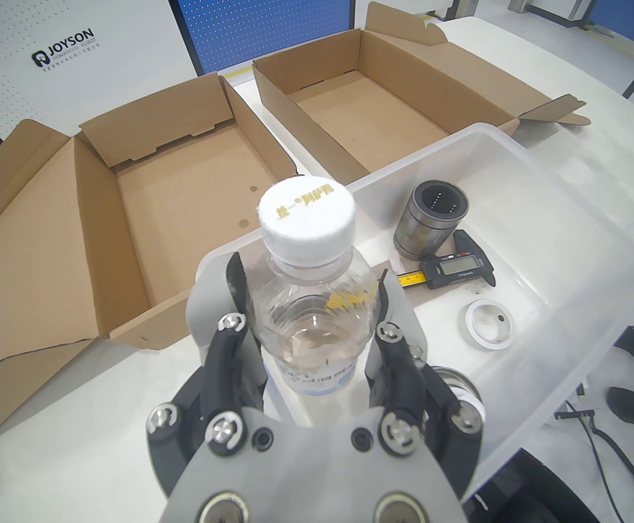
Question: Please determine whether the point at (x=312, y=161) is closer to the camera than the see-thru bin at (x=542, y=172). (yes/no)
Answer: no

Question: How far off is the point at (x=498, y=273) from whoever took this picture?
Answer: 0.254 m

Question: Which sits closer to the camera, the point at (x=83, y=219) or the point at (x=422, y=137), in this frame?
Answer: the point at (x=83, y=219)

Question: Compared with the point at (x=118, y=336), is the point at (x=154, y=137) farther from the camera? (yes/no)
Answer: yes

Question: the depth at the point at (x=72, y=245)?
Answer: 0.216 m

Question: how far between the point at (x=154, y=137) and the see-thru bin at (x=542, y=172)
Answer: 0.473 m

